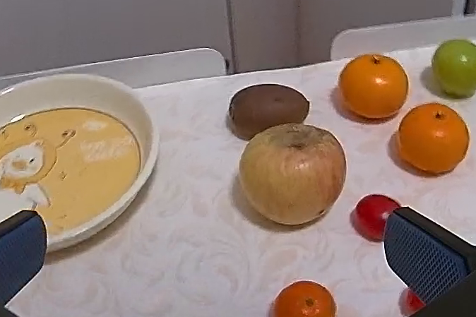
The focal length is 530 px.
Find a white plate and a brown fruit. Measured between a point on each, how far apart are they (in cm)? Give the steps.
White plate: pixel (59, 91), depth ≈ 47.3 cm
Brown fruit: pixel (259, 106), depth ≈ 42.3 cm
Gap across the image ≈ 18.0 cm
Depth gap = 47.3 − 42.3 = 5.0 cm
Total distance = √(gap across the image² + depth gap²) = √(18.0² + 5.0²) = 18.7 cm
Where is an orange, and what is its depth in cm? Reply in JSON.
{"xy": [432, 135], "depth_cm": 36.8}
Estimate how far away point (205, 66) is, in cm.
49.2
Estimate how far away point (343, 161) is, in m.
0.343
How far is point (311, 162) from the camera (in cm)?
32.9
